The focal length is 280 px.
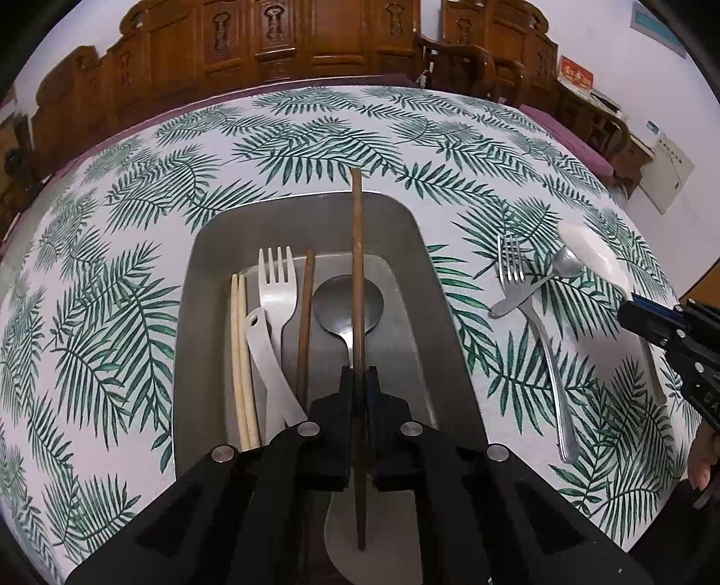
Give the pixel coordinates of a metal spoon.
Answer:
(348, 304)

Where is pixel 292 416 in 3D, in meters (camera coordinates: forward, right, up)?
(0.120, -0.032, -0.052)

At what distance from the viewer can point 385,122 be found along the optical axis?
0.331 m

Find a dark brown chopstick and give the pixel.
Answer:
(357,252)

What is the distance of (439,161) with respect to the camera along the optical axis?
11.02 inches

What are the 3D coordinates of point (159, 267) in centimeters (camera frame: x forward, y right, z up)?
(18.8, -16.9, 3.3)

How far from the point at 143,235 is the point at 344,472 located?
0.279m

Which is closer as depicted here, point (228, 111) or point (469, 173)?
point (469, 173)

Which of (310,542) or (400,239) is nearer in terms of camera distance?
(310,542)

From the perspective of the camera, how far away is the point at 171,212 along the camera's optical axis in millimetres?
223

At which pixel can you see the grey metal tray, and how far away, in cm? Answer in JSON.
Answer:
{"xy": [311, 216], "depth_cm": 16.3}

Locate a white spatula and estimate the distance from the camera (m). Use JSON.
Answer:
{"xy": [270, 360], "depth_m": 0.134}

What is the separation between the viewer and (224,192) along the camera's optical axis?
0.236 meters

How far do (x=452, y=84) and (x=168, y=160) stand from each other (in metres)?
0.823

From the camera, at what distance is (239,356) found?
5.97 inches

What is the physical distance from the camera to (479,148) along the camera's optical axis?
31.6 centimetres

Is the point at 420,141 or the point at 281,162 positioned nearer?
the point at 281,162

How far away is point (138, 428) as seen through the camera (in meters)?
0.124

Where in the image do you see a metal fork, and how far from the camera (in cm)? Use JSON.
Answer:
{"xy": [531, 315], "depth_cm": 17.6}

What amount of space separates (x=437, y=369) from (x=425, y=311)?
32mm

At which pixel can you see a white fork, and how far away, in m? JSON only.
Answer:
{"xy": [278, 288], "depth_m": 0.169}

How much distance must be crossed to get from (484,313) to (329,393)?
118mm

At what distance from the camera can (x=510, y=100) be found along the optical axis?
556 mm
